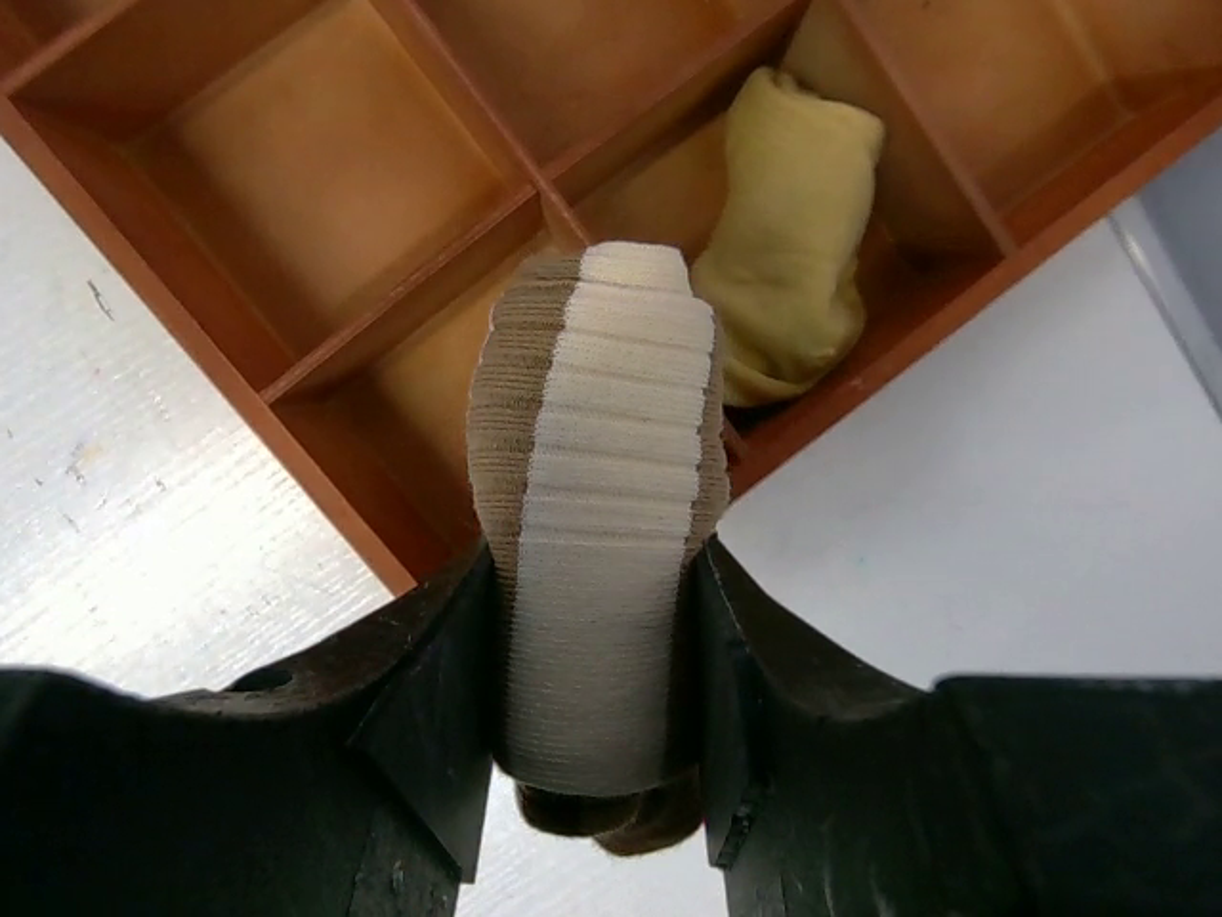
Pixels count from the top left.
narrower than 0.7 in, the rolled brown-and-tan striped sock at pixel (x=600, y=574)? (yes/no)
no
narrower than 3 in, the rolled mustard-yellow sock at pixel (x=793, y=239)? (yes/no)
yes
Give the true size of the rolled brown-and-tan striped sock at pixel (x=600, y=574) along its longest axis. Report lengths in inches. Answer in a sentence.
Taking its longest dimension, the rolled brown-and-tan striped sock at pixel (x=600, y=574) measures about 3.5 in.
How far is the orange tray at pixel (x=191, y=266) from me, looking through this camera (inches)? Answer in a sentence.
The picture puts the orange tray at pixel (x=191, y=266) at a depth of 7.7 in.
What is the real-world size of the rolled mustard-yellow sock at pixel (x=793, y=239) at its longest (inches)? Answer in a sentence.
End to end, the rolled mustard-yellow sock at pixel (x=793, y=239) spans about 3.2 in.
